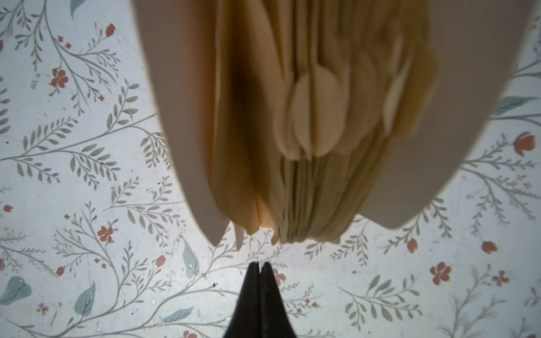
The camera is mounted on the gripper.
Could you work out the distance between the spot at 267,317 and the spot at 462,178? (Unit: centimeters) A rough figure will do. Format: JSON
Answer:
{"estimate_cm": 17}
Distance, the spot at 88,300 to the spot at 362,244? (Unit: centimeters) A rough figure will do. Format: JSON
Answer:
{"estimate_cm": 23}
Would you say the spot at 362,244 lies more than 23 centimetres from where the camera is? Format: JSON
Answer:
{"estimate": false}
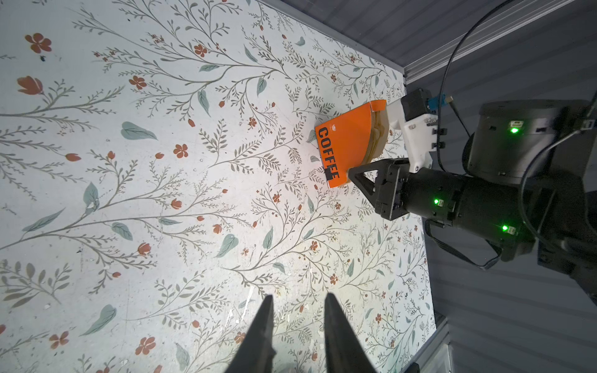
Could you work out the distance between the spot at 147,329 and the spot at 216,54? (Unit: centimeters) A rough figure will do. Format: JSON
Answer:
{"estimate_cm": 33}
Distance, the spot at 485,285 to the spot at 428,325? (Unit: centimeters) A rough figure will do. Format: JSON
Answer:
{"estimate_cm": 18}
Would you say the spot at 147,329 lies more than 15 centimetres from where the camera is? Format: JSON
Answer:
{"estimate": true}
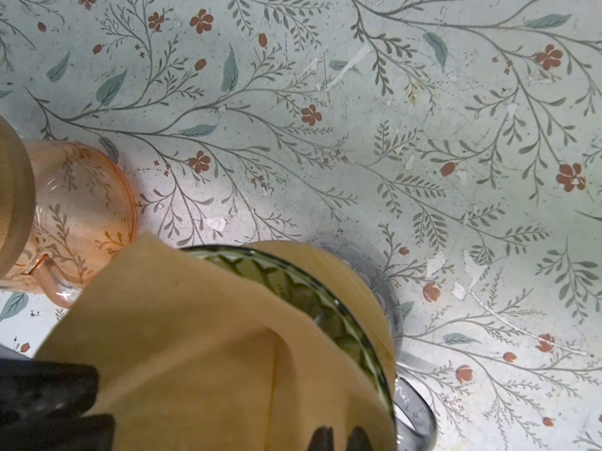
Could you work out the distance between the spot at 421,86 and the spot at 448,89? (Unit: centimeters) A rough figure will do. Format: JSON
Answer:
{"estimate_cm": 2}
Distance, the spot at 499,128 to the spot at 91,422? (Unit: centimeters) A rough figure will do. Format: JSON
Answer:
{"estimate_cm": 25}
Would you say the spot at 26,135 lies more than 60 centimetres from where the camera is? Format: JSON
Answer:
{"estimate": false}
